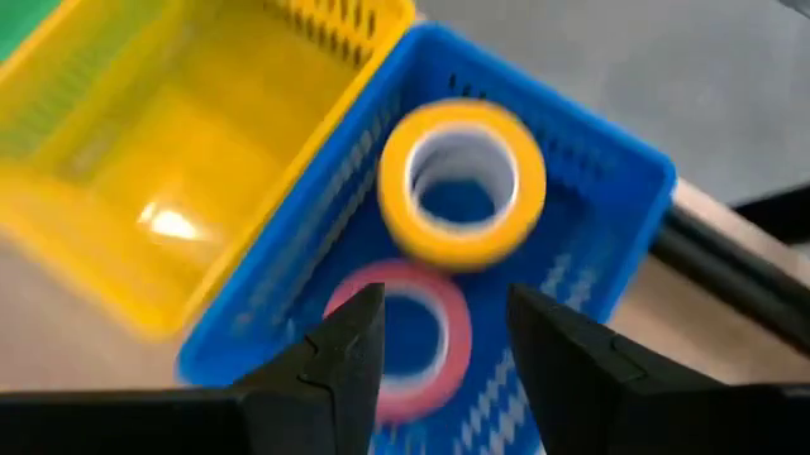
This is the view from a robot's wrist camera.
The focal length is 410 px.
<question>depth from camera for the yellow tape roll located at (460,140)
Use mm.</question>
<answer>155 mm</answer>
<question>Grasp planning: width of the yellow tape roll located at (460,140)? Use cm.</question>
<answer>6 cm</answer>
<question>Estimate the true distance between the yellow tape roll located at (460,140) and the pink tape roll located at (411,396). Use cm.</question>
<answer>10 cm</answer>
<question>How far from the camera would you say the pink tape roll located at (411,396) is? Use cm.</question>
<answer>16 cm</answer>
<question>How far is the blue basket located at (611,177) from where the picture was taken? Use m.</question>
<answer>0.17 m</answer>
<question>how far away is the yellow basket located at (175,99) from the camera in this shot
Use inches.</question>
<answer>8 in</answer>
